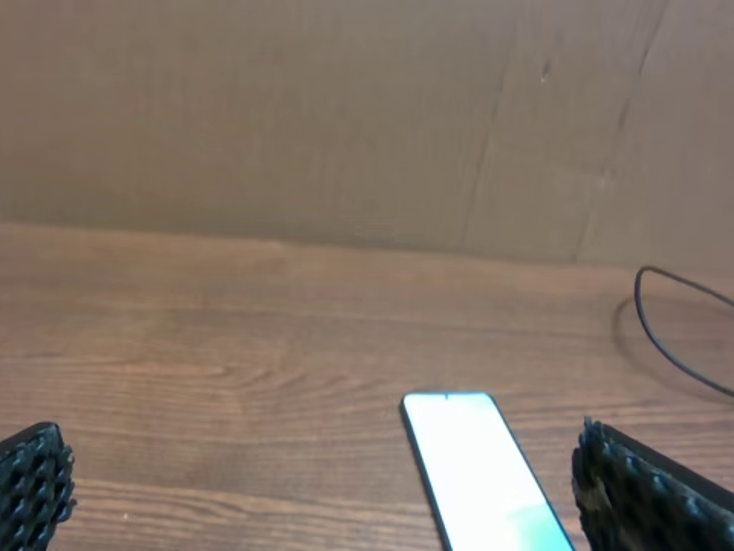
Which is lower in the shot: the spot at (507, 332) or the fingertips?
The fingertips
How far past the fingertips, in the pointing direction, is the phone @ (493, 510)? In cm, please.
14.4 cm
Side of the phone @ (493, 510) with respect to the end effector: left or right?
Right
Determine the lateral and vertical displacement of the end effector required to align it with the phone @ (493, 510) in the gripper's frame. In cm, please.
Right by 11.6 cm / down by 19.6 cm
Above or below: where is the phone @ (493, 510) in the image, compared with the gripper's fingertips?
Below
